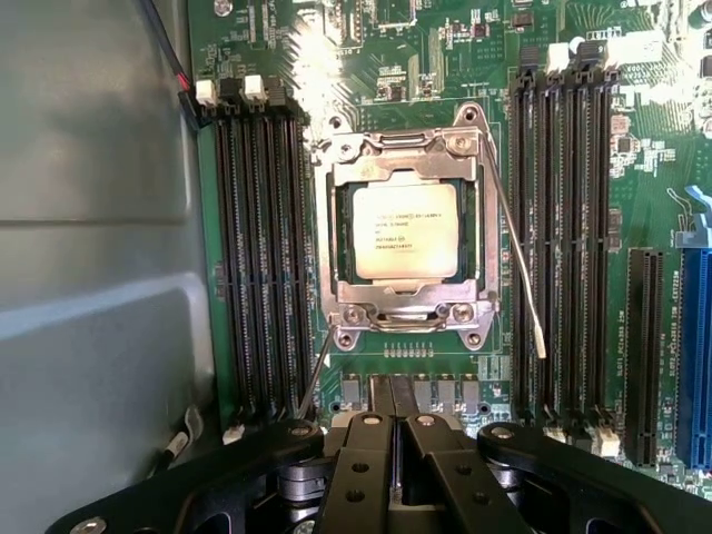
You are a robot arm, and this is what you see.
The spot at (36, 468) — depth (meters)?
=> 0.108 m
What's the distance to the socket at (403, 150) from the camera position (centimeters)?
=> 17.8 cm
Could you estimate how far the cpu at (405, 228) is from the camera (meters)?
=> 0.179 m
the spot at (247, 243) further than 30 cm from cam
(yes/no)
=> No
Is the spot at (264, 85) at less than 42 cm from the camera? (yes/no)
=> Yes
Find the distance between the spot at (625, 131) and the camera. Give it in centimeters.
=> 17.0 cm
